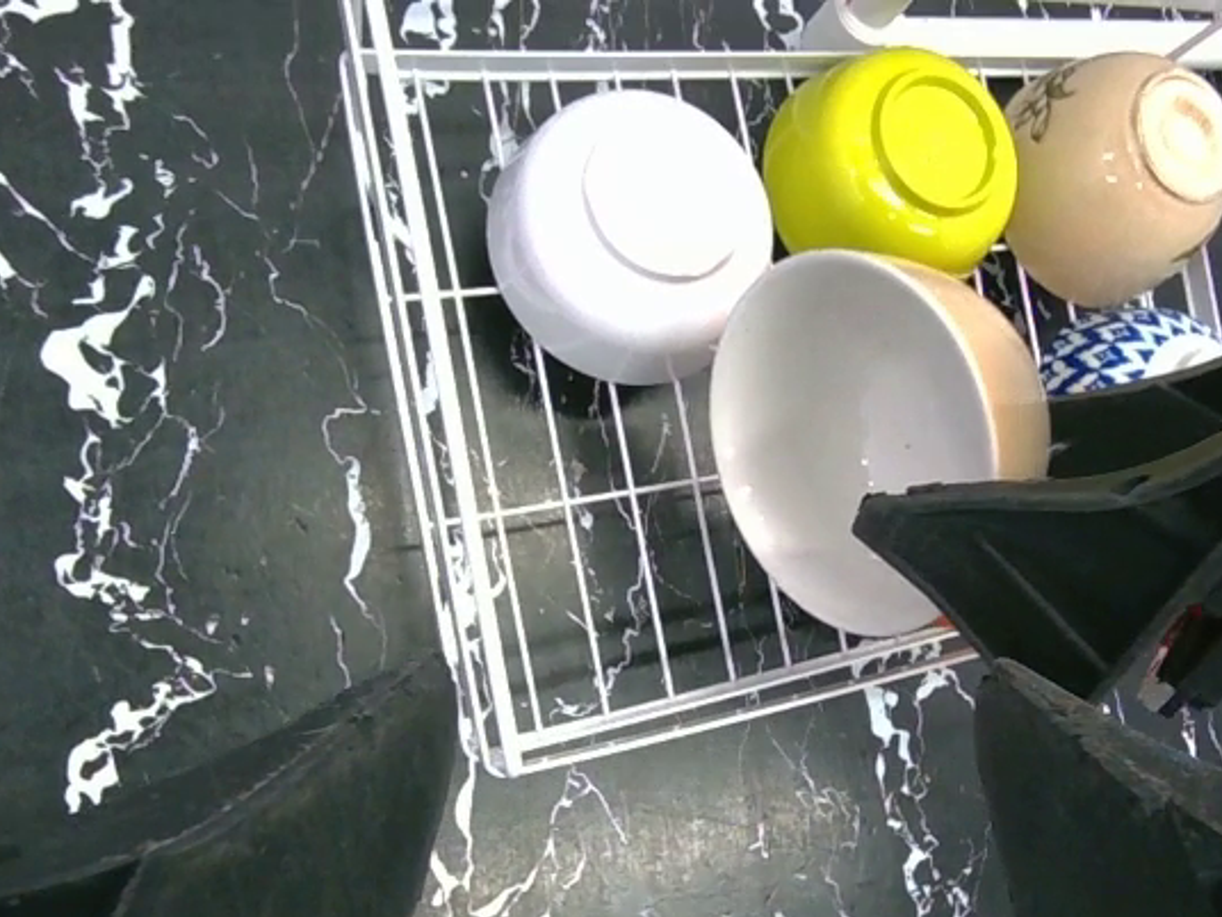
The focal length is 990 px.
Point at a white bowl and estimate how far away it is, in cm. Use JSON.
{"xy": [628, 226], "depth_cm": 33.9}
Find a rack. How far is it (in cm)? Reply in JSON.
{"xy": [628, 639], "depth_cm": 42.9}
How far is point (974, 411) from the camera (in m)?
0.250
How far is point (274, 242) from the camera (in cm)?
38.8
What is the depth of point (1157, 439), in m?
0.290
